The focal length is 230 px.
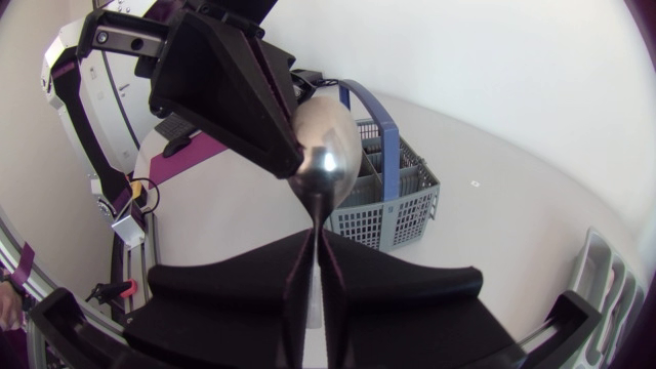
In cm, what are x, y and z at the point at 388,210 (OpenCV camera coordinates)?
(8.3, 4.5, 26.6)

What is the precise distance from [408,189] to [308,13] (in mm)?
1109

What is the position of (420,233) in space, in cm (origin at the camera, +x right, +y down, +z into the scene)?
(15.6, 9.2, 32.4)

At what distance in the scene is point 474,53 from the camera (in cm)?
49.9

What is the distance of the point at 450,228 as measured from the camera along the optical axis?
1.135ft

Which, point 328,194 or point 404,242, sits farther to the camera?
point 404,242

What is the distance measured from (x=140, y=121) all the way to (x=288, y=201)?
8.674ft

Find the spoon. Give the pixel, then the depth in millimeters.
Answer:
(326, 154), 80 millimeters

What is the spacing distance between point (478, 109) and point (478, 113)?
1.3 centimetres

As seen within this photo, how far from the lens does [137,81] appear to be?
1855mm

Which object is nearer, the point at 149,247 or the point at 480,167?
the point at 149,247

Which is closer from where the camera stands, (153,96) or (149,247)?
(153,96)

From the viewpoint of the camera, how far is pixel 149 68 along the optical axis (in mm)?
94

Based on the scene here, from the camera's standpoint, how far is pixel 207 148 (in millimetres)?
715

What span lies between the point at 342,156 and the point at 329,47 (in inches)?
43.92

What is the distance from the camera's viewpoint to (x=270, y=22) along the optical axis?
4.424 ft

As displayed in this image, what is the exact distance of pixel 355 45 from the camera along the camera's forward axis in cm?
88.3

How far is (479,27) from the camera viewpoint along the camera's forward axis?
43.8cm
